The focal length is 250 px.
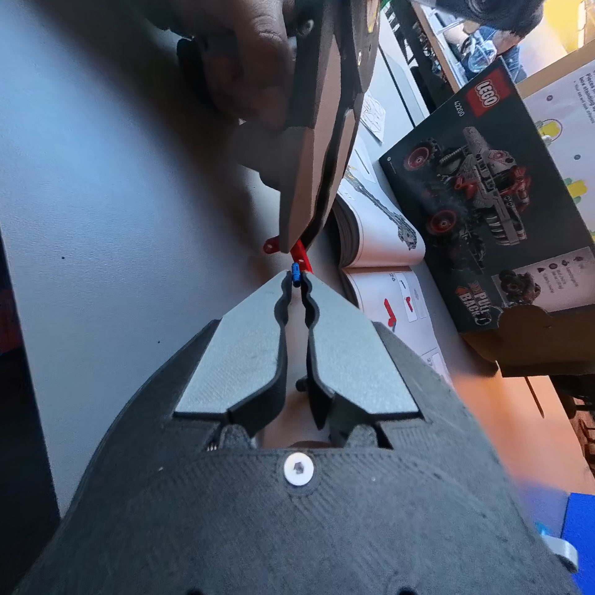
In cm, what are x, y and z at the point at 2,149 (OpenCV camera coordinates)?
(-12.7, -6.3, 10.7)

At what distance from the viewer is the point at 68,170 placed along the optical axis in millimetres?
119

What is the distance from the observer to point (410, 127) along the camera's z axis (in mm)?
494

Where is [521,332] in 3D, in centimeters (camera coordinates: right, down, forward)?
(28.5, 4.5, 31.8)

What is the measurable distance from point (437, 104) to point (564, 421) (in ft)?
5.965

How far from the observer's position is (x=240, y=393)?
6.8 cm

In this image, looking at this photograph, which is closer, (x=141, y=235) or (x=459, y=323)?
(x=141, y=235)

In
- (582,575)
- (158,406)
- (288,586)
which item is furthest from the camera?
(582,575)

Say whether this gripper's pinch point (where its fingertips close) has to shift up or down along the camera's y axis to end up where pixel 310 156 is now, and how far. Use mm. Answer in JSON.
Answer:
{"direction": "up", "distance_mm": 57}

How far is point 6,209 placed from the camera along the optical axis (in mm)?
102

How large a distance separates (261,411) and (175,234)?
0.376 ft

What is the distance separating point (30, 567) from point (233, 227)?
16.4 cm

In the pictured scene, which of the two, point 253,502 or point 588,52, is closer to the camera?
point 253,502

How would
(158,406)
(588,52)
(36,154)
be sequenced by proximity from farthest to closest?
(588,52)
(36,154)
(158,406)

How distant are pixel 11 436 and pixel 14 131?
0.418ft

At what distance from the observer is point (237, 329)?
91 millimetres

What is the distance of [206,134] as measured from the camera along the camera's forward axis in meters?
0.177

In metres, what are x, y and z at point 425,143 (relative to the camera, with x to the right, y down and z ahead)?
(0.155, -0.187, 0.303)

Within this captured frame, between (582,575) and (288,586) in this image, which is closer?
(288,586)

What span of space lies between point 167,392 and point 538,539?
8.4 centimetres

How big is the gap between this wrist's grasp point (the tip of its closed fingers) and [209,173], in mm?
93

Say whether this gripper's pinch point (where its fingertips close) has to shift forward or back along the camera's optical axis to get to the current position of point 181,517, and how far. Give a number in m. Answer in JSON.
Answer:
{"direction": "back", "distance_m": 0.110}

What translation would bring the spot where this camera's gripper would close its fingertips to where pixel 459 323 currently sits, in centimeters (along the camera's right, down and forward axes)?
(21.4, 4.9, 17.6)

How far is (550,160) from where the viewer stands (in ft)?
0.775

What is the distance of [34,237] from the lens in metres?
0.104

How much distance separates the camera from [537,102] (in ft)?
1.106

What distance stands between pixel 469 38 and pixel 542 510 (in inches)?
98.74
